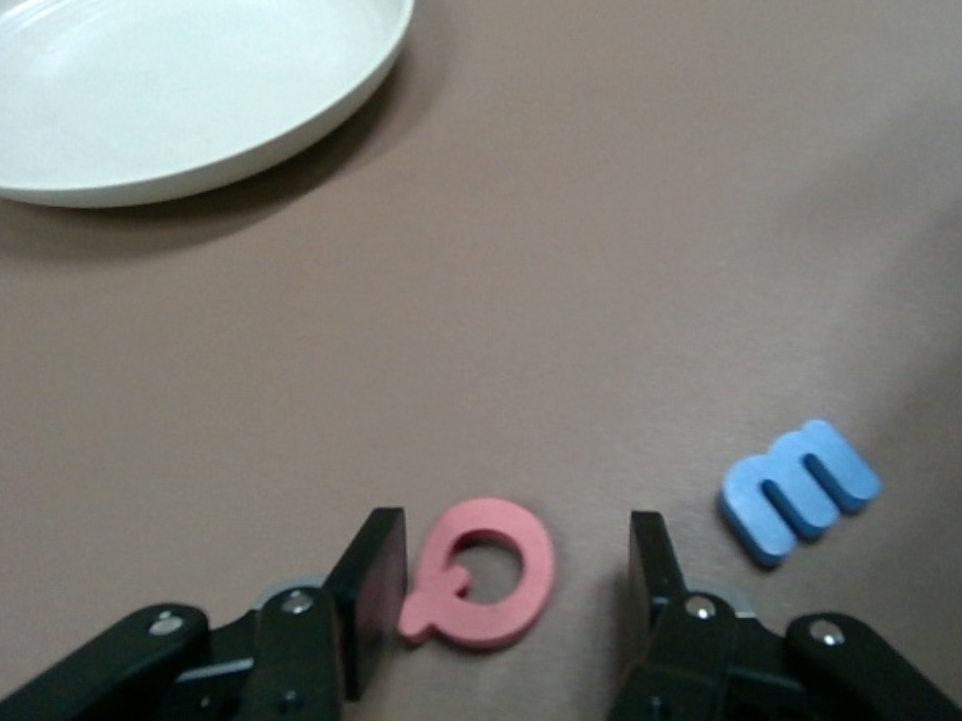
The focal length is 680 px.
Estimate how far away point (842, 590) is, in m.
0.159
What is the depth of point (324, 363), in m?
0.200
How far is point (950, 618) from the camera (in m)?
0.155
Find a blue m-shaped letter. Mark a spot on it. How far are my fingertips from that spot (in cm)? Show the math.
Where the fingertips would meet: at (515, 565), depth ~ 16.4 cm
Blue m-shaped letter: at (810, 476), depth ~ 16.8 cm
Forward = object depth - fingertip depth = 16.8 - 16.4 = 0.4 cm
Right of the fingertips ~ 7.3 cm
Down from the fingertips ~ -2.0 cm
Distance = sqrt(forward**2 + right**2 + down**2) = sqrt(0.4**2 + 7.3**2 + (-2.0)**2) = 7.6 cm
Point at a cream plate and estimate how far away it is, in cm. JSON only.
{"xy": [181, 46], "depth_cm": 29.3}
